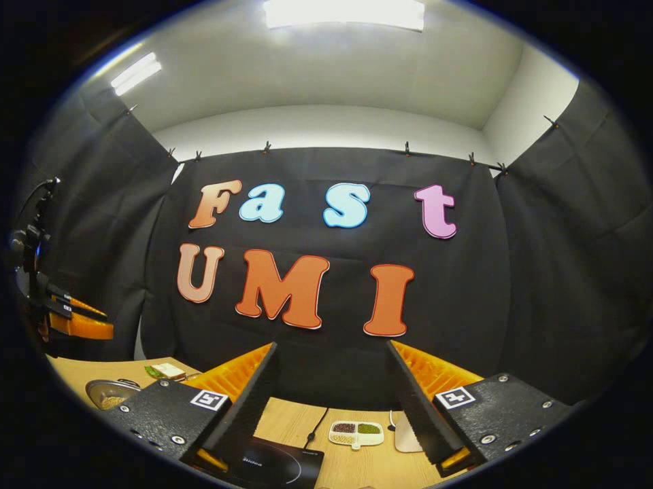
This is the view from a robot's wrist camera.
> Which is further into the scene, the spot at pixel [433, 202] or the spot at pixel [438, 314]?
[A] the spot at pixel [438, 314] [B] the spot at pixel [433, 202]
[B] the spot at pixel [433, 202]
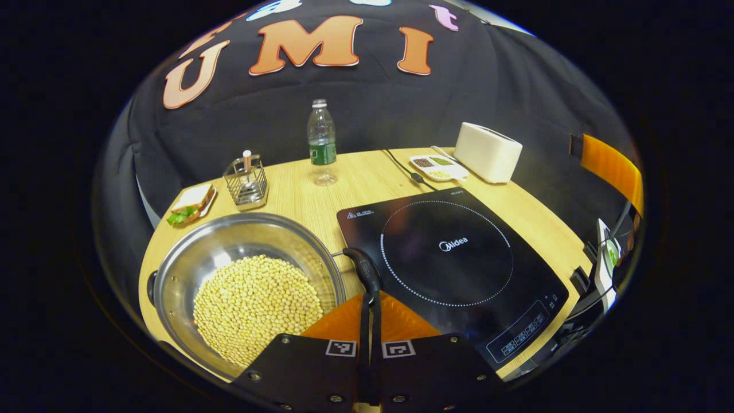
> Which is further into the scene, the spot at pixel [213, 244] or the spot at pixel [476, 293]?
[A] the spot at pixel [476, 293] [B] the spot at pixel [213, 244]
[B] the spot at pixel [213, 244]
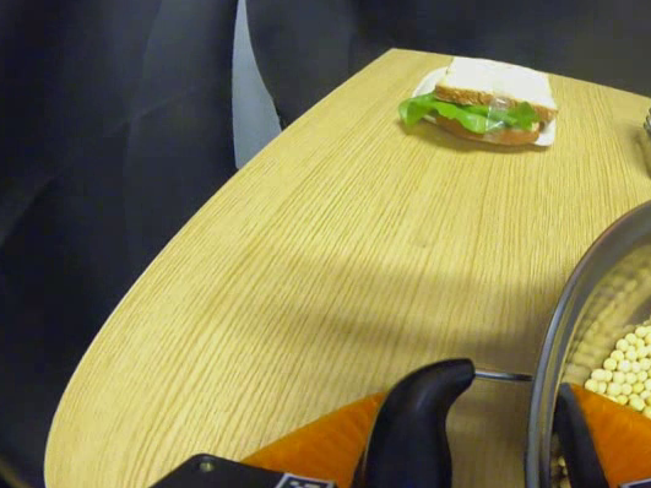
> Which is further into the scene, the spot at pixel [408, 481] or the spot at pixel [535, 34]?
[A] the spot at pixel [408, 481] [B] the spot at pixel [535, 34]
[B] the spot at pixel [535, 34]
